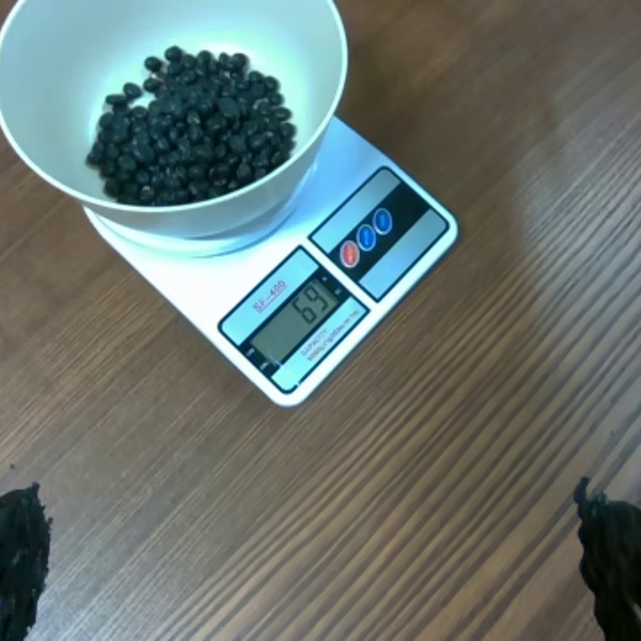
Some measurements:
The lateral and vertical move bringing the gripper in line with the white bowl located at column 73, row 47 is 138 millimeters left and 69 millimeters up.
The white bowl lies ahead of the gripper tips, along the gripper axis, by 273 millimeters.
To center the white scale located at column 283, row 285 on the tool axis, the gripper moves 25 millimeters left and 52 millimeters down.
